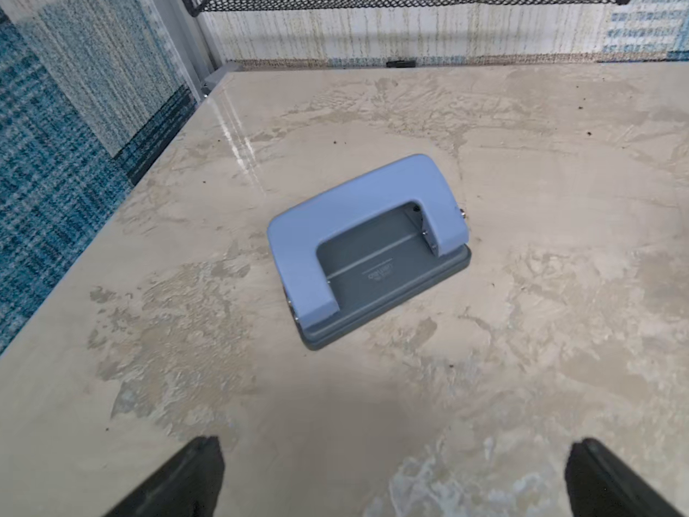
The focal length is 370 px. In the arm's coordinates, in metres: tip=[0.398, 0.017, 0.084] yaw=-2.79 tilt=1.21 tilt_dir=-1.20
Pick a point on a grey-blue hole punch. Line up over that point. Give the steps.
Grey-blue hole punch: pixel (366, 248)
Spot straight below the gripper: (410, 505)
Error right in the picture ≈ -0.021 m
Error up in the picture ≈ 0.114 m
Picture right, in the arm's axes = (cos(yaw), sin(yaw)) = (cos(-2.79), sin(-2.79)) = (-0.939, -0.344)
Picture up, in the arm's axes = (-sin(yaw), cos(yaw)) = (0.344, -0.939)
Move = error right · picture right + error up · picture up = -0.021 · (-0.939, -0.344) + 0.114 · (0.344, -0.939) = (0.059, -0.100) m
New position = tip + move = (0.398, 0.017) + (0.059, -0.100) = (0.457, -0.083) m
Length of the move = √(0.059² + (-0.100)²) = 0.116 m
Lined up to begin with (within 0.02 m)? 0.116 ≥ 0.02, so no
